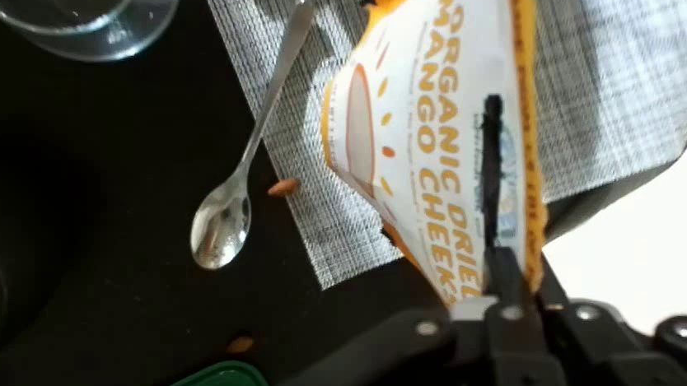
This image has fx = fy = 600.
In the depth comparison of point (306, 138) and point (25, 258), the closer one is point (25, 258).
Along the camera's viewing axis, point (124, 6) is 0.270 m out.
The estimated depth of point (49, 323) from the camera is 0.390 m.
The straight-line distance between point (166, 302) and point (25, 258) is 0.118 m.
Along the camera's viewing axis, point (126, 384) is 0.408 m out.
